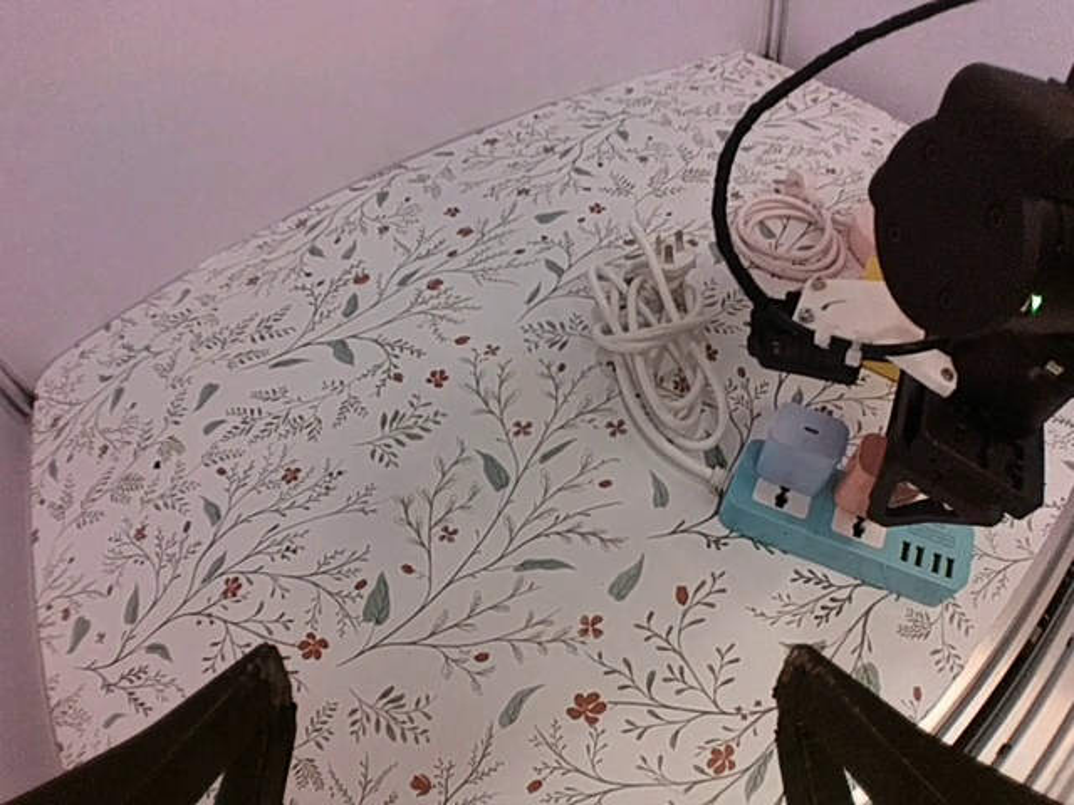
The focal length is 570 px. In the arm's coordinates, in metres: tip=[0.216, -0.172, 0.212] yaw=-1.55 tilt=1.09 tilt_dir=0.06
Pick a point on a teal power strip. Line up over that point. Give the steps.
Teal power strip: pixel (860, 547)
Going straight down, the gripper lands at: (568, 742)
Gap right in the image: about 0.165 m
Gap up in the image: about 0.085 m
Image right, in the arm's axes = (cos(yaw), sin(yaw)) = (cos(-1.55), sin(-1.55)) = (0.021, -1.000)
Image up, in the arm's axes = (-sin(yaw), cos(yaw)) = (1.000, 0.021)
Move = gap right * image right + gap up * image up = 0.165 * (0.021, -1.000) + 0.085 * (1.000, 0.021) = (0.088, -0.163) m
Target = tip + move = (0.216, -0.172) + (0.088, -0.163) = (0.304, -0.335) m
Length of the move = sqrt(0.088^2 + (-0.163)^2) = 0.185 m
Lined up before the move (within 0.02 m)? 0.185 >= 0.02, so no
